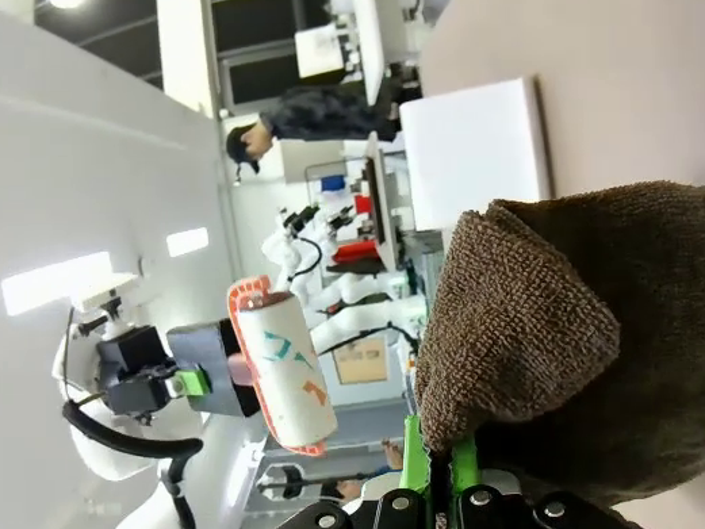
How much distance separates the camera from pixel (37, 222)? 2.180 m
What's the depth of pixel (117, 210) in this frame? 3.072 m
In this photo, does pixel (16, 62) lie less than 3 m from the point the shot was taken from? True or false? True
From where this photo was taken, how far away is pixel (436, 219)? 0.389 m
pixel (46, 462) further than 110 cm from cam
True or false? True
